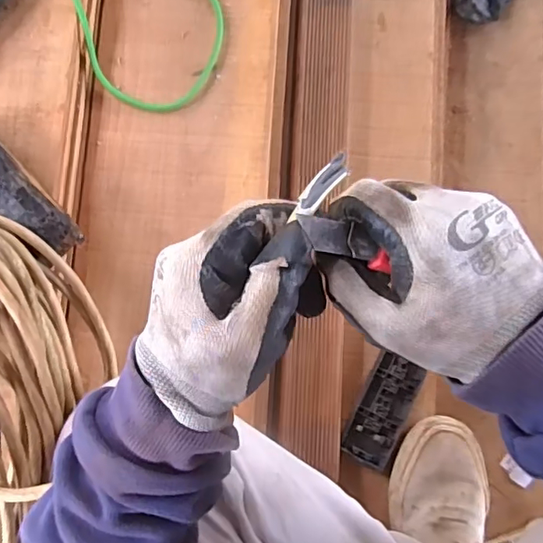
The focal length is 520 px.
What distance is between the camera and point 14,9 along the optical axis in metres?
0.513

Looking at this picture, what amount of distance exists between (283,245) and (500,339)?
0.353ft

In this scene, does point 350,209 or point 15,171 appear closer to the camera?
point 350,209

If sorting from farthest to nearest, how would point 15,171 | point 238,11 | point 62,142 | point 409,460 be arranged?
point 409,460 > point 238,11 > point 62,142 > point 15,171

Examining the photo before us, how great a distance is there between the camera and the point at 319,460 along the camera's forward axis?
606mm

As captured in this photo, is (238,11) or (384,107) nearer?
(238,11)

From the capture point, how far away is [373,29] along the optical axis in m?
0.742

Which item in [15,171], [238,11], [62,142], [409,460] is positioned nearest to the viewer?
[15,171]

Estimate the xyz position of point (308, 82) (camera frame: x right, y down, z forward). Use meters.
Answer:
(0.044, -0.245, 0.678)

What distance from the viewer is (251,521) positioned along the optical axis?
1.259 feet

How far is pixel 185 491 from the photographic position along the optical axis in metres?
0.273

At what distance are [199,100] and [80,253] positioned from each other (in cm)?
20.7

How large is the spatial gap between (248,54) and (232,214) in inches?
14.59

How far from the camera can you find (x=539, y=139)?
0.834 meters

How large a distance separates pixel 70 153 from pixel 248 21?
243mm

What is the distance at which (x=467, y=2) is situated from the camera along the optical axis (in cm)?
81.5

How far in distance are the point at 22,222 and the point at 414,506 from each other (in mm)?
519

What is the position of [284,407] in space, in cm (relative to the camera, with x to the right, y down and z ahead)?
(1.2, 15.9, 62.0)

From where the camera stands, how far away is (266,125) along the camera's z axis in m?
0.558

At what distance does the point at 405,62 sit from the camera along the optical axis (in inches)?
29.04

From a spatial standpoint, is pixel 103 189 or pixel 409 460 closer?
pixel 103 189

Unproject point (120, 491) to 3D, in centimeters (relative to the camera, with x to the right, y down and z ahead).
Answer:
(-7.9, 11.3, 26.3)

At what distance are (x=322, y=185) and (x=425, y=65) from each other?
1.888 ft
